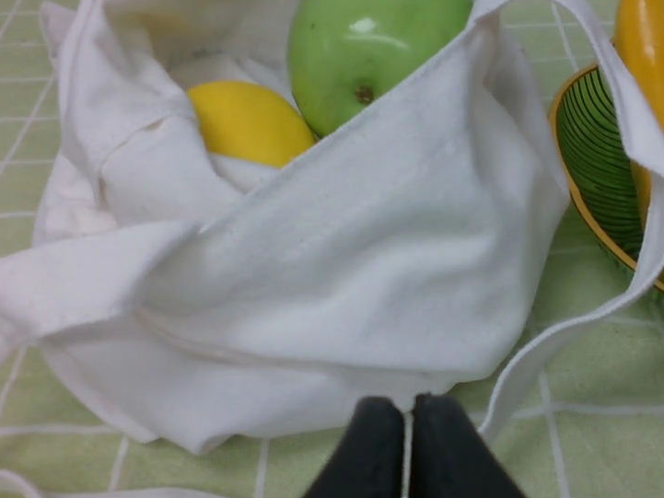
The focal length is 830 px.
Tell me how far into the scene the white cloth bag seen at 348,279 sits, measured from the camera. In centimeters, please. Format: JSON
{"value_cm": 23.2}
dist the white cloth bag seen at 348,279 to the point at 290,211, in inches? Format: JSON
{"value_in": 1.0}
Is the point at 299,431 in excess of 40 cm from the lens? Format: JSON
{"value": false}
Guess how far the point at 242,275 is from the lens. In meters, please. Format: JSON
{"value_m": 0.233}
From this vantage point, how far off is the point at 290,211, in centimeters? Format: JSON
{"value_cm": 22.8}
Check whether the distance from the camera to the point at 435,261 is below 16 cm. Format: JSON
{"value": false}
